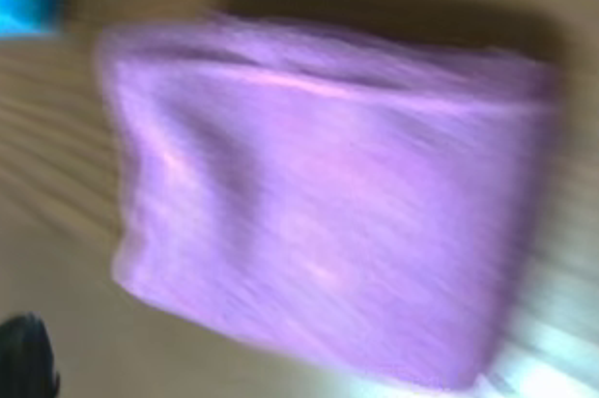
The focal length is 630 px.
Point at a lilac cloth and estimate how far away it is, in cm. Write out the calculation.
Pixel: (335, 170)
Endpoints: (289, 353), (335, 29)
Size in the image = √((335 − 289)² + (353 − 29)²) = 327 px
Physical size ≈ 10.9 cm
Distance = focal length × physical size / size in the image = 630 × 10.9 / 327 = 21.0 cm
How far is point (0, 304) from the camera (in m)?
0.37
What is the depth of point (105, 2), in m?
0.30
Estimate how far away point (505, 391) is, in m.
0.21
